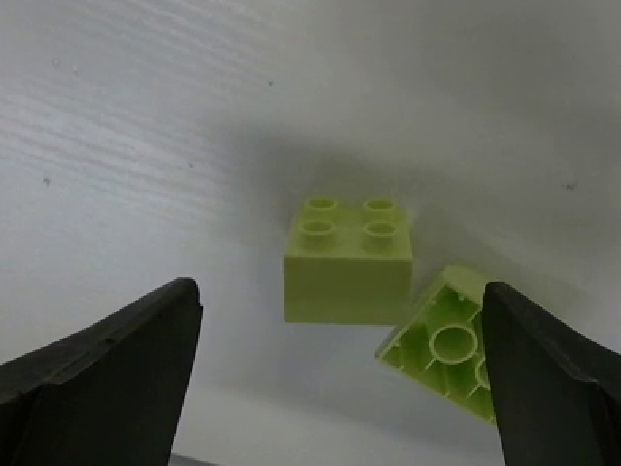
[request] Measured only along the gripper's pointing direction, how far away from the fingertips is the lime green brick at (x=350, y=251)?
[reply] Roughly 0.010 m.
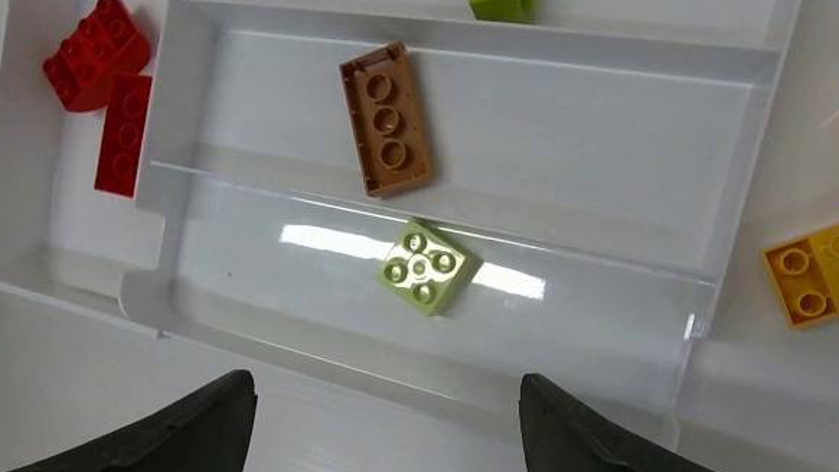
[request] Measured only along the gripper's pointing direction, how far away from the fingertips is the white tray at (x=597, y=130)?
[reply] Roughly 0.134 m.
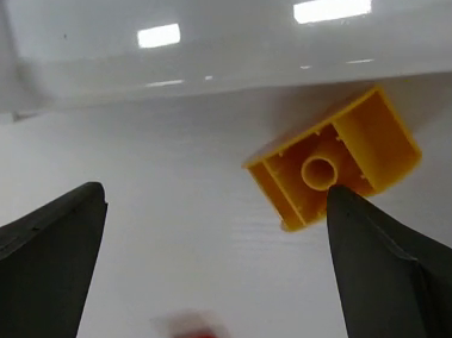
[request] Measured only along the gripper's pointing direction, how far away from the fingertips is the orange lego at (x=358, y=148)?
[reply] Roughly 0.019 m.
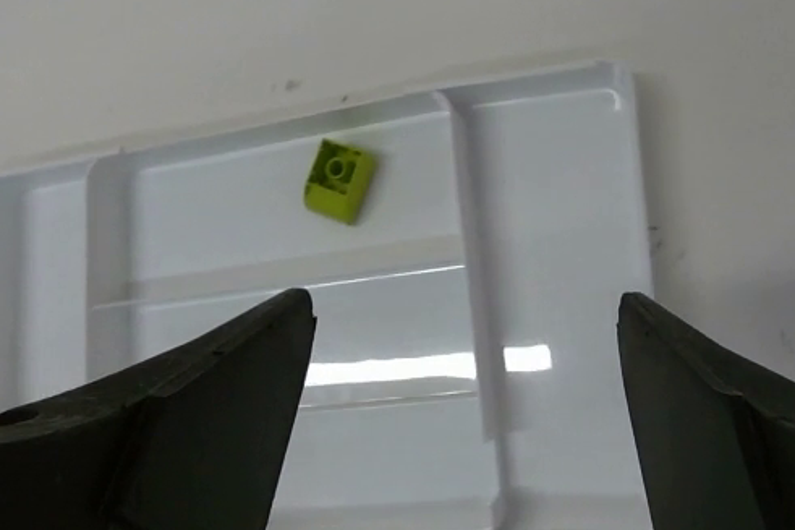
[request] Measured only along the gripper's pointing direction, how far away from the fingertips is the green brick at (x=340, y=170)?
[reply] Roughly 0.211 m.
